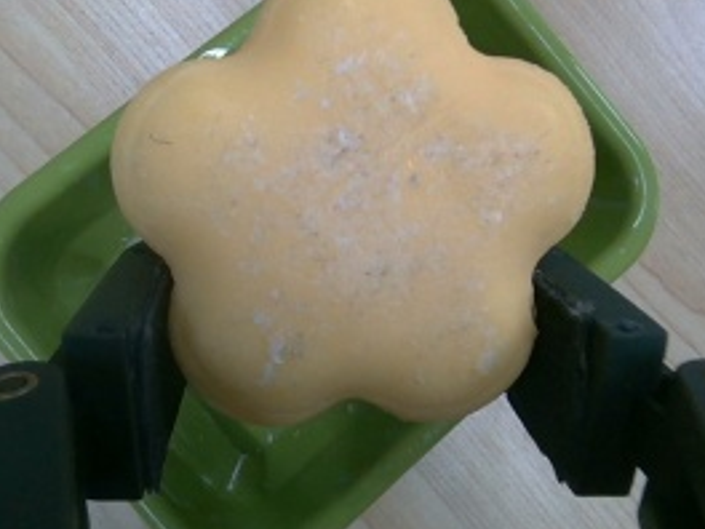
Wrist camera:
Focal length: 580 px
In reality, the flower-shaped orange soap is 0.06 meters wide.
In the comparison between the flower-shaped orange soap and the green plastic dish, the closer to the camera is the flower-shaped orange soap.
